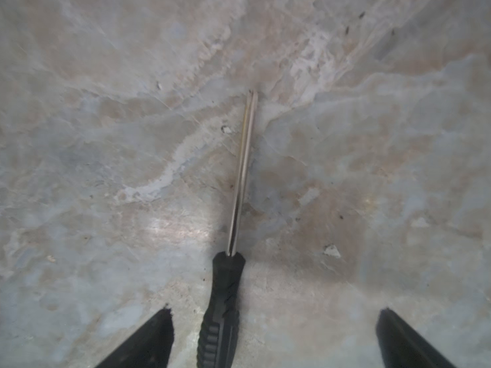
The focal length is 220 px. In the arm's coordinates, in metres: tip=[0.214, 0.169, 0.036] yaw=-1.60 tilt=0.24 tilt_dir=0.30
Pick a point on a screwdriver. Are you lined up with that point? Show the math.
Screwdriver: at (227, 271)
Where the gripper would land: (279, 282)
Offset right in the picture ≈ -0.023 m
Offset up in the picture ≈ 0.011 m
Picture right, in the arm's axes = (cos(yaw), sin(yaw)) = (cos(-1.60), sin(-1.60)) = (-0.029, -1.000)
Picture up, in the arm's axes = (-sin(yaw), cos(yaw)) = (1.000, -0.029)
Move = offset right · picture right + offset up · picture up = -0.023 · (-0.029, -1.000) + 0.011 · (1.000, -0.029) = (0.012, 0.023) m
Target = tip + move = (0.214, 0.169) + (0.012, 0.023) = (0.226, 0.192) m
Distance to move = √(0.012² + 0.023²) = 0.026 m
Lined up (within 0.02 m)? 0.026 ≥ 0.02, so no
